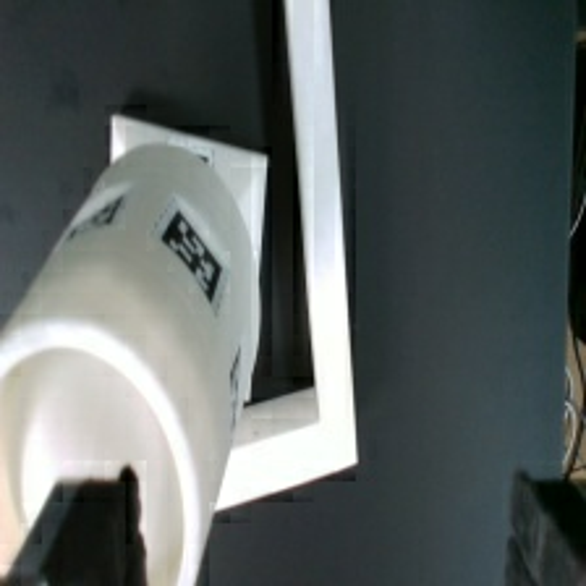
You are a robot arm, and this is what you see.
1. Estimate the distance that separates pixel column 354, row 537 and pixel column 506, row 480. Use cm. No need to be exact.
~11 cm
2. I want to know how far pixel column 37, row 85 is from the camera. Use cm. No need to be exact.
~23 cm
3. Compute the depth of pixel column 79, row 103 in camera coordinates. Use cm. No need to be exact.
~23 cm
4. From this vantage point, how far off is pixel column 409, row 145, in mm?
~247 mm
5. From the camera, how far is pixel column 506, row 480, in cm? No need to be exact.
~29 cm
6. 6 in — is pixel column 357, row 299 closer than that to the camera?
no
